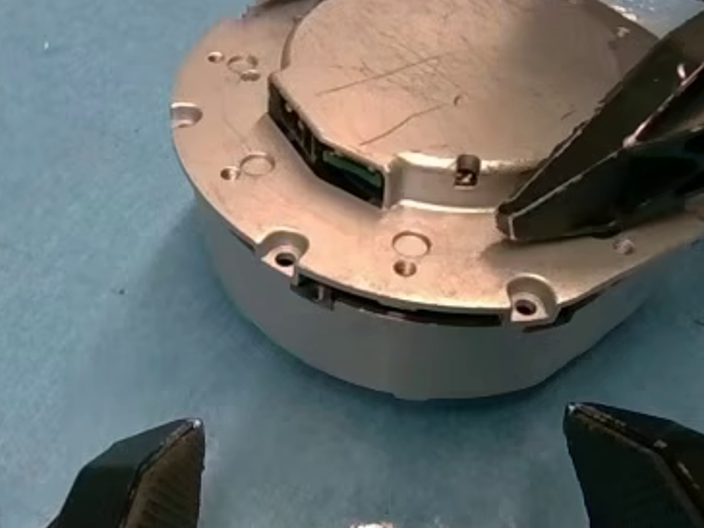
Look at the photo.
1. What's the camera depth reading for the spot at pixel (x=223, y=43)?
A) 14.2 centimetres B) 7.8 centimetres
A
2. Measure how far the motor housing @ (x=352, y=320) and the spot at pixel (x=227, y=329) are from each other.
A) 2.9 centimetres B) 4.1 centimetres
B
3. what depth is the motor housing @ (x=352, y=320) at
A) 7.4 centimetres B) 11.1 centimetres
B
4. Depth of the spot at pixel (x=362, y=186) from the viewer?
A) 11.6 centimetres B) 18.0 centimetres C) 43.5 centimetres D) 28.0 centimetres
A
5. Please tell me whether the spot at pixel (x=134, y=470) or the spot at pixel (x=227, y=329) is farther from the camera.
A) the spot at pixel (x=134, y=470) B) the spot at pixel (x=227, y=329)
B
6. How far away does the spot at pixel (x=395, y=147) sit from the point where this was shot?
A) 11.4 centimetres B) 19.6 centimetres
A
7. Which object lies further away from the lens, the spot at pixel (x=364, y=496) or the spot at pixel (x=627, y=103)?
A) the spot at pixel (x=364, y=496) B) the spot at pixel (x=627, y=103)
A
8. What's the 3D distance the spot at pixel (x=364, y=496) to the spot at pixel (x=134, y=470)?
A) 12.0 centimetres B) 5.2 centimetres C) 7.9 centimetres D) 18.2 centimetres
B
